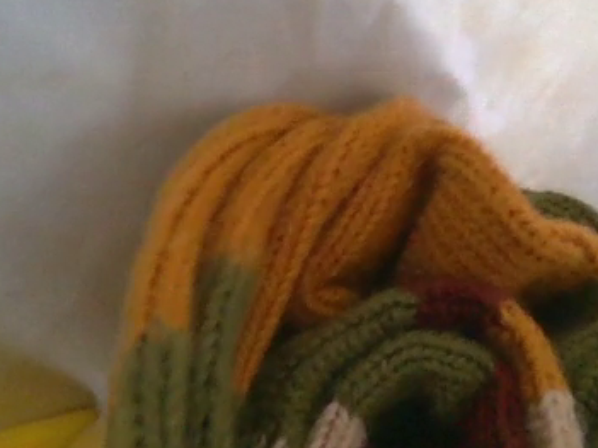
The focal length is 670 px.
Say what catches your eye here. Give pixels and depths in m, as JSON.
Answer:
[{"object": "rolled green sock", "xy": [409, 399], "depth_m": 0.070}]

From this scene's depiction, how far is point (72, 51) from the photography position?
2.16 inches

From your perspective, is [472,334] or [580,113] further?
[580,113]

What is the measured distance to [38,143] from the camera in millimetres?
59

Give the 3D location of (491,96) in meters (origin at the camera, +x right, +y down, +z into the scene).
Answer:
(0.028, -0.019, 0.097)

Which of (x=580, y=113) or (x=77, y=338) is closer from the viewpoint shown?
(x=77, y=338)

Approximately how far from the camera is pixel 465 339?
0.230 feet

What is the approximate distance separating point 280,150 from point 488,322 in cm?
2.8

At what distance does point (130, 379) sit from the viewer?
5.9 centimetres

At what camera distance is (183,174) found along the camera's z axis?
0.219 ft

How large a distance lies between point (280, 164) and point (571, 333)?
1.43 inches

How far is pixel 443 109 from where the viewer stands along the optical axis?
0.092 m

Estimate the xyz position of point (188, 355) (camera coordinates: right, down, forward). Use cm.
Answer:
(-1.0, 1.2, 6.1)

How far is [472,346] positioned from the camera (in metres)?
0.069

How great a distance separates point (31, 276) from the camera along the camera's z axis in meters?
0.069

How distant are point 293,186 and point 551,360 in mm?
32
